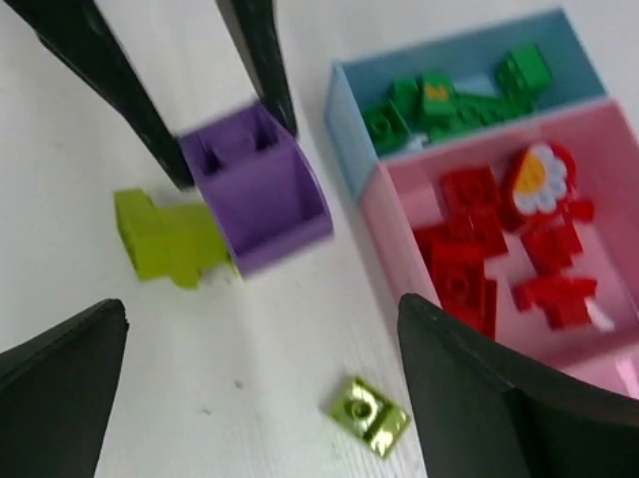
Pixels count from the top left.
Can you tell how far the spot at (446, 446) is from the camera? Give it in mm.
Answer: 110
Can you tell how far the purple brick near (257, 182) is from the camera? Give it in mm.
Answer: 156
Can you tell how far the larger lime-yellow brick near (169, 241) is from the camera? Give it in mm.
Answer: 319
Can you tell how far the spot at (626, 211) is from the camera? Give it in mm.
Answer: 369
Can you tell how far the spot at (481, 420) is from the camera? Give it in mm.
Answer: 90
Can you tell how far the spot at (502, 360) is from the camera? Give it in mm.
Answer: 98
